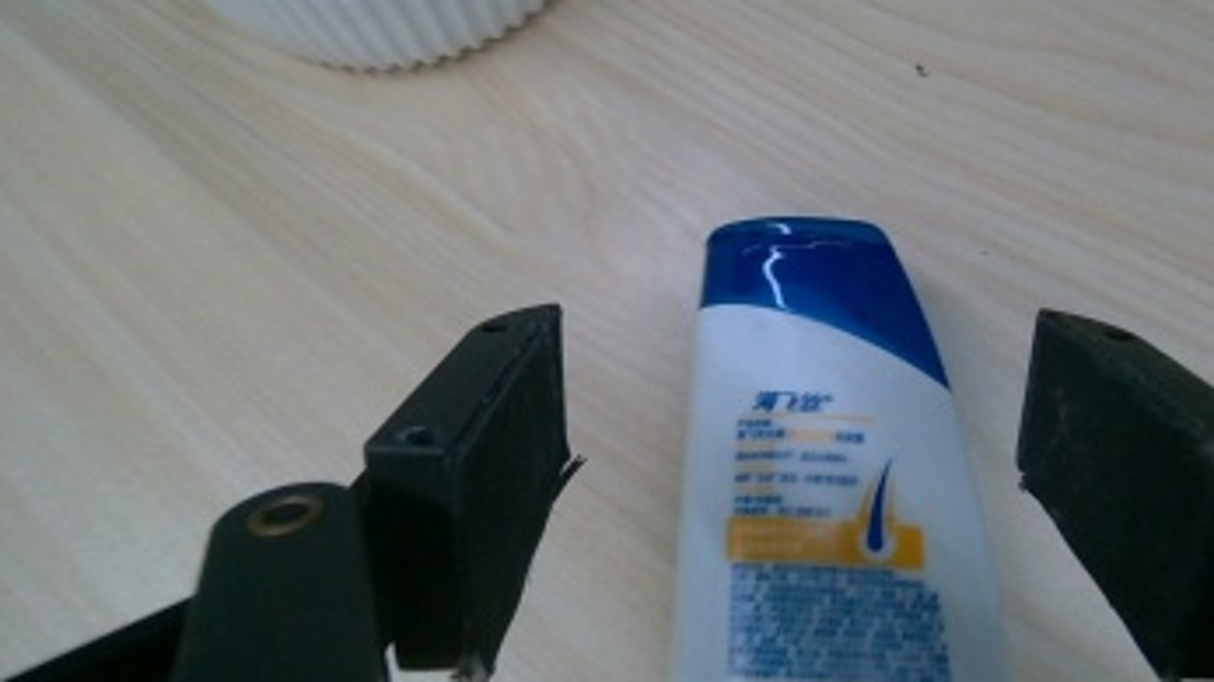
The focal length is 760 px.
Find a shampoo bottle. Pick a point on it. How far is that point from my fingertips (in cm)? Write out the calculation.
Where the fingertips would meet: at (779, 344), depth ~ 11.2 cm
Shampoo bottle: at (830, 526), depth ~ 13.2 cm
Forward = object depth - fingertip depth = 13.2 - 11.2 = 2.0 cm
Right of the fingertips ~ 1.1 cm
Down from the fingertips ~ 3.3 cm
Straight-line distance = sqrt(forward**2 + right**2 + down**2) = sqrt(2.0**2 + 1.1**2 + 3.3**2) = 4.0 cm
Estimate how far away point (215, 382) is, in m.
0.192
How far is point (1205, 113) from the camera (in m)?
0.207
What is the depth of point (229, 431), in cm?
18.6
